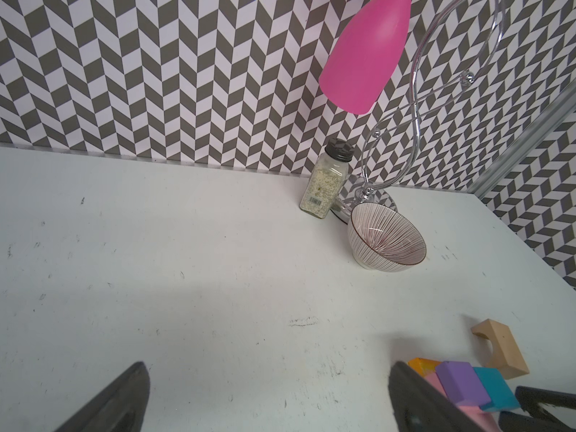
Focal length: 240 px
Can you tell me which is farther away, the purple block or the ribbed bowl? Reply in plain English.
Measured from the camera, the farther of the purple block and the ribbed bowl is the ribbed bowl.

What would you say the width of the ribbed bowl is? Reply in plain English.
Side to side, the width of the ribbed bowl is about 12 cm.

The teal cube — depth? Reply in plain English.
The teal cube is at a depth of 20 cm.

